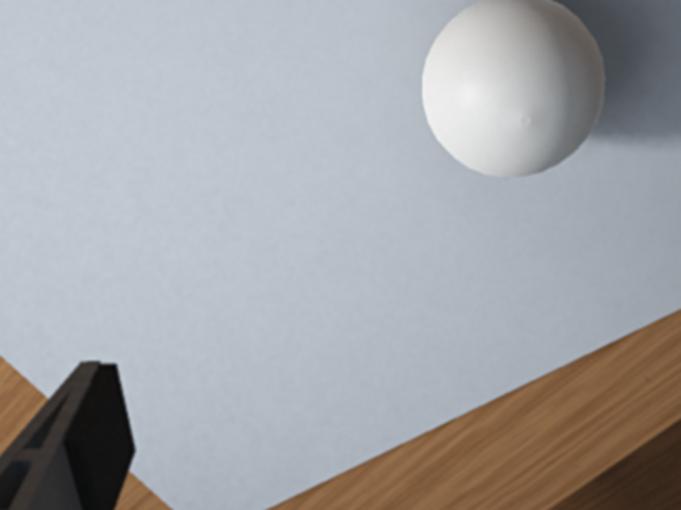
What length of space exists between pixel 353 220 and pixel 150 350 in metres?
0.091

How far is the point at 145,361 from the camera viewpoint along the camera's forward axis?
11.98 inches

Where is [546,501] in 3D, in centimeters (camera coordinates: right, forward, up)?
(8.5, 33.7, -10.2)

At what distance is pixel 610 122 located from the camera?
0.250m

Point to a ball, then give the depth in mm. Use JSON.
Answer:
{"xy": [514, 85], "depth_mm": 197}

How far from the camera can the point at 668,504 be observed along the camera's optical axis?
132.1 cm

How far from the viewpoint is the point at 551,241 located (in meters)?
0.272

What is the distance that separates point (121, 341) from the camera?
30.0 cm

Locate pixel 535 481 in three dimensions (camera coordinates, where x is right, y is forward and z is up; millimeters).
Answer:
(79, 331, -92)

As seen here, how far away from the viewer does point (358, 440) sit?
0.320 metres

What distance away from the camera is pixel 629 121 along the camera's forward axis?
0.819 feet

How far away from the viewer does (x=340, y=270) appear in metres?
0.281
